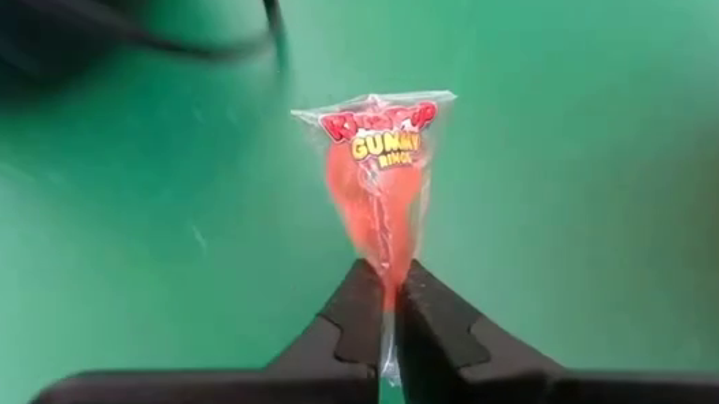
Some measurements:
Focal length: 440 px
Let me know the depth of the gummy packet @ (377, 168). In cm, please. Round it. 10 cm.
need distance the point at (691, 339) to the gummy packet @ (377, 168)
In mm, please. 126 mm.
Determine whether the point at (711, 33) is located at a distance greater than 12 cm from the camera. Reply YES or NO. YES.
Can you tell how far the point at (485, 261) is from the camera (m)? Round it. 0.16 m.
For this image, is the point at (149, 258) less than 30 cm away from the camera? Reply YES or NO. YES.
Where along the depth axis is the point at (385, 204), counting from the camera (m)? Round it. 0.10 m.
